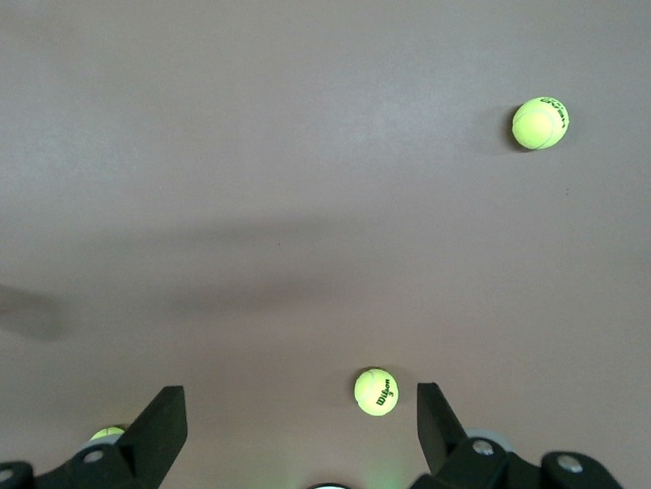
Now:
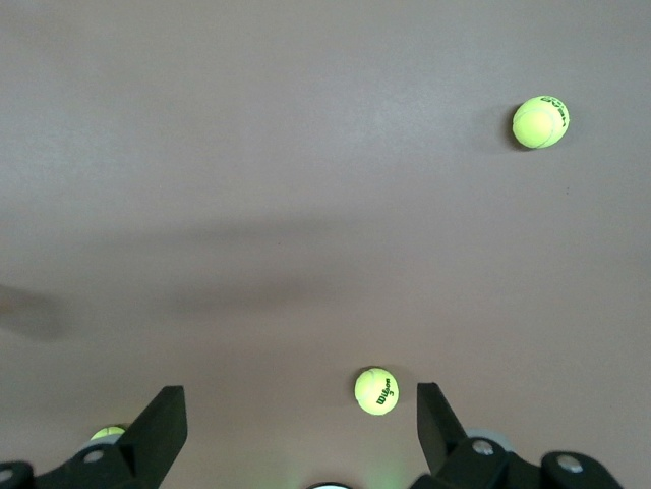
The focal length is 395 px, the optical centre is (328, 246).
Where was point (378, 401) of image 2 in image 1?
[378, 402]
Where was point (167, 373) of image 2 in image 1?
[166, 373]
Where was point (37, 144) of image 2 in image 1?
[37, 144]
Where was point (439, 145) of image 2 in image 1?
[439, 146]
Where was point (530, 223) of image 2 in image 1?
[529, 224]
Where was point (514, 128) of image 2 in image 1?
[513, 129]
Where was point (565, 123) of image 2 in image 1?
[564, 124]
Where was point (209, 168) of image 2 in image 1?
[208, 169]
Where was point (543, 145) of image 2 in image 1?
[543, 146]
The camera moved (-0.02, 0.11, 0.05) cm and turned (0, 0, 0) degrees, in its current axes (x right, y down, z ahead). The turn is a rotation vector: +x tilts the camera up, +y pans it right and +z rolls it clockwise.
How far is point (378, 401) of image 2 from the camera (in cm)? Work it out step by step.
Match in image 1: (378, 402)
Lens distortion: small
Corrected for the turn = (378, 402) rotated by (0, 0, 0) degrees = (378, 402)
Parallax in y = 402 - 401 = 1 px, too small to triangulate
Depth by eye ≈ 58.8 cm
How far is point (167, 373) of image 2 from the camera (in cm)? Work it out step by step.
Match in image 1: (166, 373)
Lens distortion: small
Corrected for the turn = (166, 373) rotated by (0, 0, 0) degrees = (166, 373)
Parallax in x = 166 - 167 = -1 px, too small to triangulate
Depth by eye ≈ 66.1 cm
